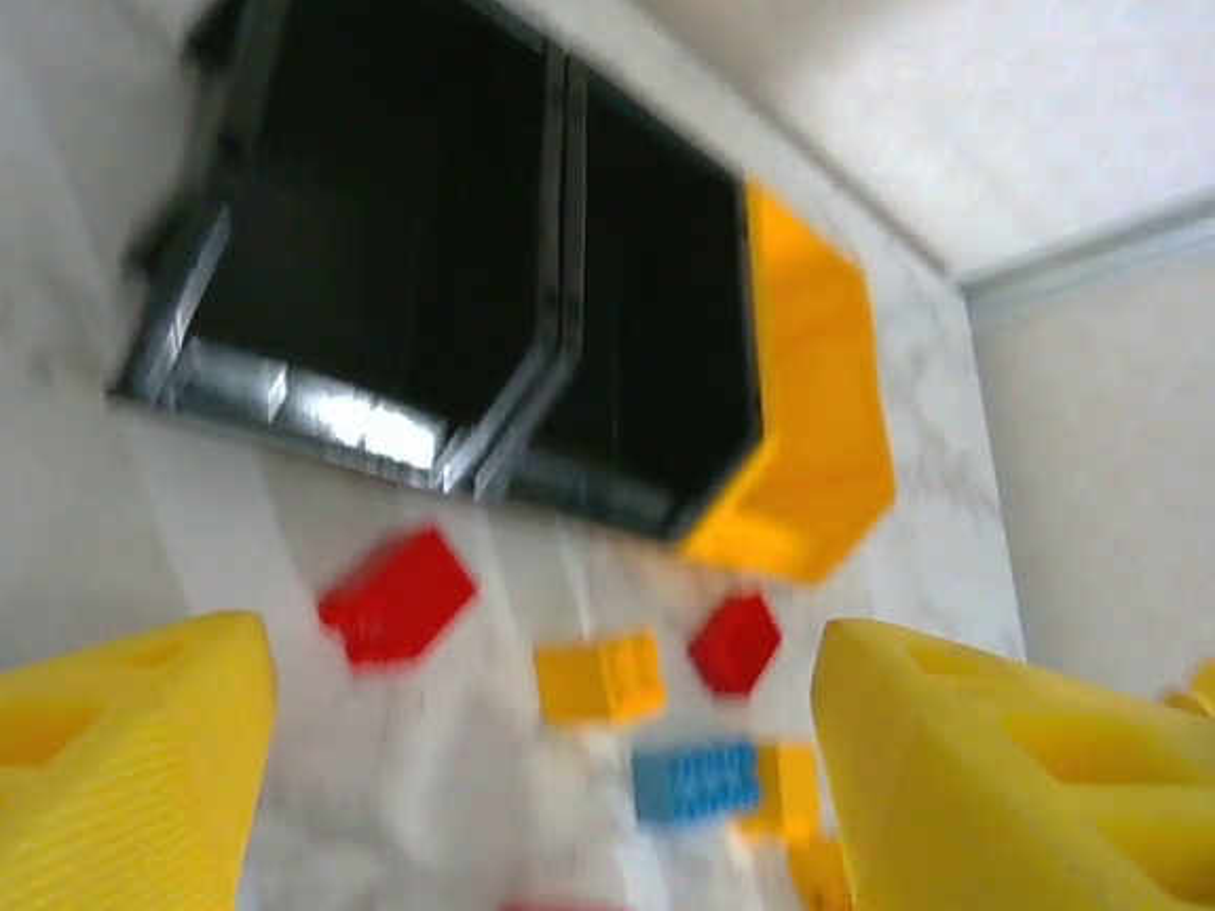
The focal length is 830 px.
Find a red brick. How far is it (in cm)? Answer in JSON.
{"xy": [396, 597], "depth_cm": 26.5}
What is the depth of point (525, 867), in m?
0.31
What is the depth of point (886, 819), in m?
0.08
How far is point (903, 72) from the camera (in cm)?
60.2
